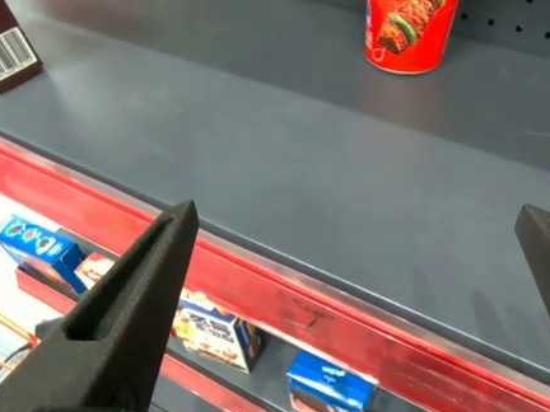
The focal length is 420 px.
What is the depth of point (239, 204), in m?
0.260
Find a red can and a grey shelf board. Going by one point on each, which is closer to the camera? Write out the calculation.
Red can: at (406, 23), depth ~ 31.7 cm
Grey shelf board: at (362, 171), depth ~ 28.1 cm
Comparison: 28.1 < 31.7
Closer: grey shelf board
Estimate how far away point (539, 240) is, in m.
0.110
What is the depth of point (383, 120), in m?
0.313
